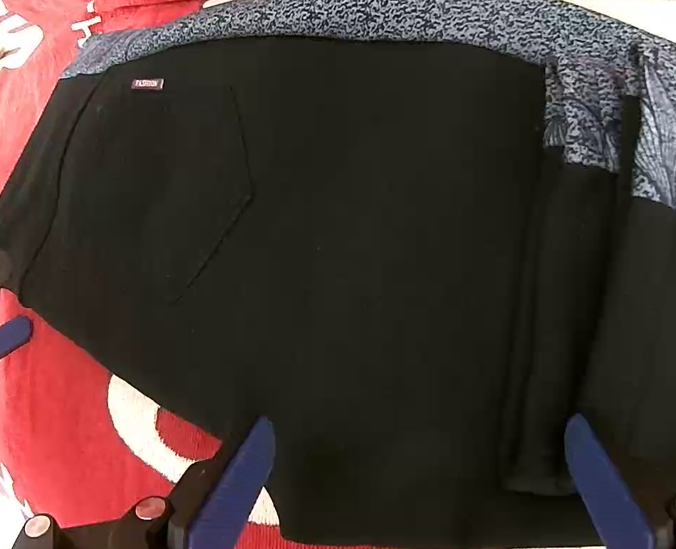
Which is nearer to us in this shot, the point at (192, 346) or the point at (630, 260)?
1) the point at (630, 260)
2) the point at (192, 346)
1)
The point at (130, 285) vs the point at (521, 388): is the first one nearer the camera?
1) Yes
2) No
2)
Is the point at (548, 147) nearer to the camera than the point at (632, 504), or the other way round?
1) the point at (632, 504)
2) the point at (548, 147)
1)
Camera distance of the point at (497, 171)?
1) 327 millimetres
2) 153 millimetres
2)
